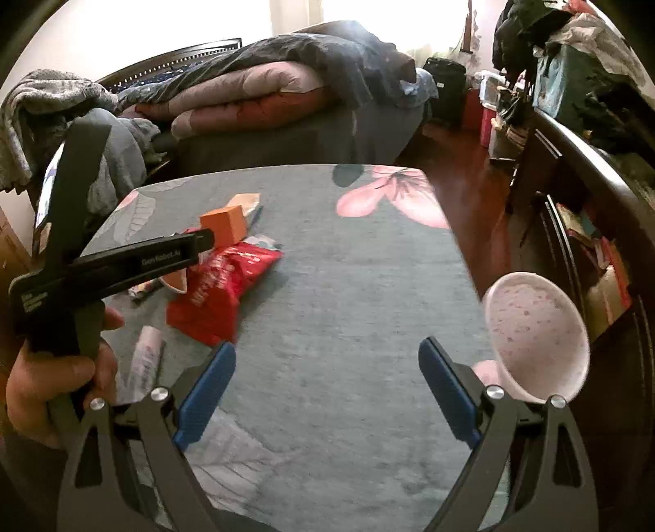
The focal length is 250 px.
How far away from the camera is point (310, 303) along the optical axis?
0.205m

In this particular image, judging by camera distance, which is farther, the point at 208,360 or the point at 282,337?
the point at 282,337

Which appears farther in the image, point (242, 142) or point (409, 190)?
point (242, 142)

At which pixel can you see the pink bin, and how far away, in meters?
[535,332], 0.344 meters

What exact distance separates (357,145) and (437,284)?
0.581 meters

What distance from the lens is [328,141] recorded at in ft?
1.720

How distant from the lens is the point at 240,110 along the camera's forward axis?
0.504m

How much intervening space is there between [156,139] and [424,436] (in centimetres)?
101.1

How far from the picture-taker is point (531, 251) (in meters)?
0.688

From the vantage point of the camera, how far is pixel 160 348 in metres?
0.171

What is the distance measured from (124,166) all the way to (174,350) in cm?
67.7

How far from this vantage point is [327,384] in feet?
0.527

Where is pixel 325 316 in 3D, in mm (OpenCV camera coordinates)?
(-3, 35, 197)

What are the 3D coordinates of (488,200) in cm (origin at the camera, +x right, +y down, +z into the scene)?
(94.0, -41.8, 121.9)

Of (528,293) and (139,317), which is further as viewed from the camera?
(528,293)

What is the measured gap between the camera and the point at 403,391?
0.504ft

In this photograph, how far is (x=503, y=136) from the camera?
130.3 cm

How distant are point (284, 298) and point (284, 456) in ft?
0.414
